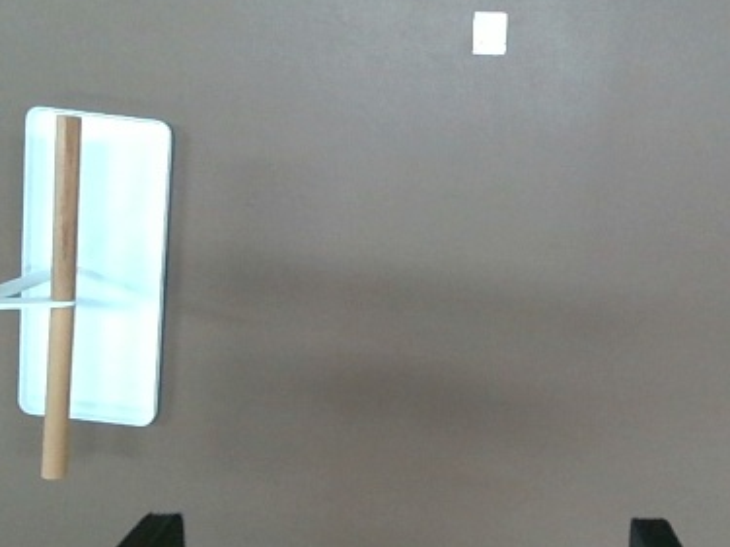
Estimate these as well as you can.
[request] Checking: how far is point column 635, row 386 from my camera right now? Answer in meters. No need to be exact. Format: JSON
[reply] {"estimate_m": 0.59}
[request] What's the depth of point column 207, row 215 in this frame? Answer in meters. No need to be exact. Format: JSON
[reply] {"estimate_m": 0.60}
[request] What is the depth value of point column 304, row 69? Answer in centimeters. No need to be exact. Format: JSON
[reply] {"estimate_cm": 57}
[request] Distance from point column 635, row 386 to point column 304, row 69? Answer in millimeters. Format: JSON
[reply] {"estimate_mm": 357}
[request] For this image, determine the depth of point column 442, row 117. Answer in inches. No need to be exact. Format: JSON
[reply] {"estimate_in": 22}
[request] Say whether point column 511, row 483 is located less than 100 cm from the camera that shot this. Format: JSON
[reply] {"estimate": true}
